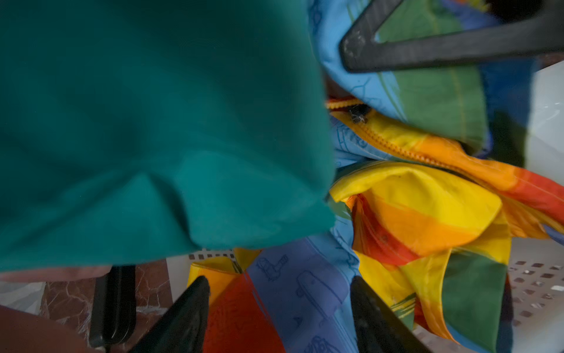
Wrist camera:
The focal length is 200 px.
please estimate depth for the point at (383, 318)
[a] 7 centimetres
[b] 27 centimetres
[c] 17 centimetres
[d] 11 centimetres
a
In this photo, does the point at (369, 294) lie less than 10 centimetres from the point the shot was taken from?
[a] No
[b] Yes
b
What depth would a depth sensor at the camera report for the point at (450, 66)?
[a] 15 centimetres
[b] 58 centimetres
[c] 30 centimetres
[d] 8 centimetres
d
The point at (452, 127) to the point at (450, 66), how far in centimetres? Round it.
3 centimetres
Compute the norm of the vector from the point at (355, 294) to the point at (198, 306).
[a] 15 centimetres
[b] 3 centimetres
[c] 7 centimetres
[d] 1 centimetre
c
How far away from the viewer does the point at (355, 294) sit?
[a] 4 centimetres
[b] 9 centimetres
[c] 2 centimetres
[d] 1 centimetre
b
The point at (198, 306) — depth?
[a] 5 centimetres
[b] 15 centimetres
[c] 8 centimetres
c
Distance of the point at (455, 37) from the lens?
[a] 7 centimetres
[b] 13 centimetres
a
